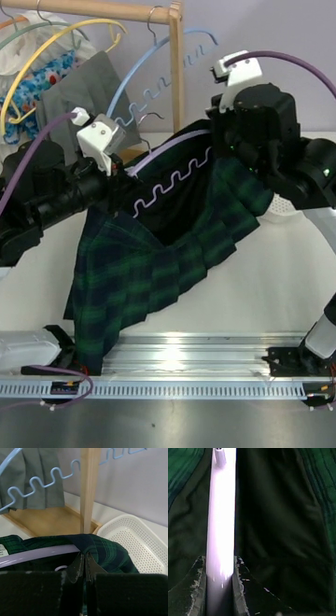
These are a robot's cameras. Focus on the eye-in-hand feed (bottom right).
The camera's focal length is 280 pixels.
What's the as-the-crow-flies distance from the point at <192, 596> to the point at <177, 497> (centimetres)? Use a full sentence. The point at <192, 596> and the point at <177, 497> sit about 15.0 centimeters from each other.
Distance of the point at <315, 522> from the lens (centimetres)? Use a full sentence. The z-distance from the camera to the point at <315, 522> is 25.5 centimeters.
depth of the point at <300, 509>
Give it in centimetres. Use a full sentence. The camera sees the point at <300, 509> at a depth of 25.8 centimeters.
